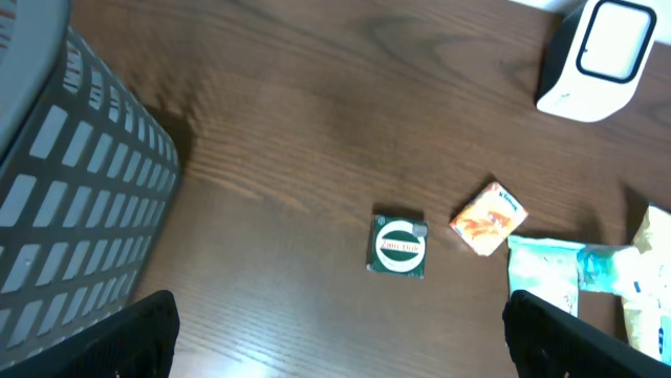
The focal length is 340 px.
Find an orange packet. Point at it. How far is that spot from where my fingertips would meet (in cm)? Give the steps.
Where the fingertips would meet: pixel (333, 310), depth ≈ 9.5 cm
Orange packet: pixel (493, 215), depth ≈ 38.9 cm
Ahead = object depth - fingertip depth = 38.9 - 9.5 = 29.4 cm
Right of the fingertips ≈ 17.9 cm
Down from the fingertips ≈ -0.4 cm
Straight-line distance = √(ahead² + right² + down²) = √(29.4² + 17.9² + (-0.4)²) = 34.4 cm
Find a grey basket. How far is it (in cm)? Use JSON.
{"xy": [89, 166], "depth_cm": 21.2}
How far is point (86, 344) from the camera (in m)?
0.067
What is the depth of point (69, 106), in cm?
17.7
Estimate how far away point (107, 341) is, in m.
0.072
